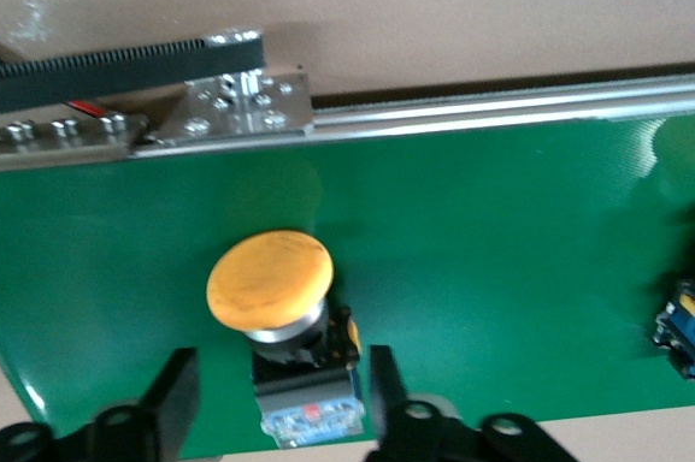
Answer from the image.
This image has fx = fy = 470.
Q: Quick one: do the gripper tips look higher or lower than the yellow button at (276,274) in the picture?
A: Lower.
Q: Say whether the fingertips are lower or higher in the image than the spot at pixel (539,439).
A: Higher.
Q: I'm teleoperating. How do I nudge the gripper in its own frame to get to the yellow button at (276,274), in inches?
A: Left: 0.1in, up: 1.5in, back: 0.5in.
